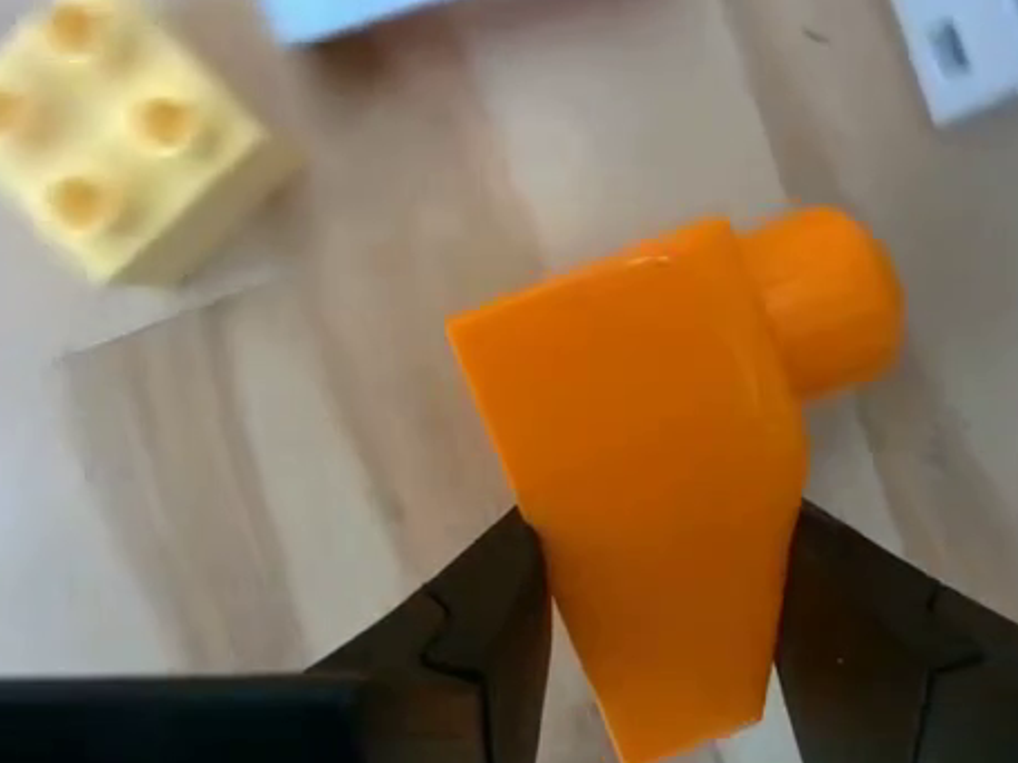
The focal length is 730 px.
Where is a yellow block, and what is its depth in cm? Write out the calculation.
Position in the image: (106, 134)
Edge pixels: (31, 221), (193, 58)
Span in the image = sqrt((193 - 31)^2 + (221 - 58)^2) = 230 px
Physical span: about 3.1 cm
Distance from the camera = focal length * physical span / span in the image = 730 * 3.1 / 230 = 9.8 cm
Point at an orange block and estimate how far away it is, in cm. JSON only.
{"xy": [659, 471], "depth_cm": 9.1}
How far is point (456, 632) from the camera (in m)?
0.065
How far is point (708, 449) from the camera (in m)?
0.091
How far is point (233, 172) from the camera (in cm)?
10.3
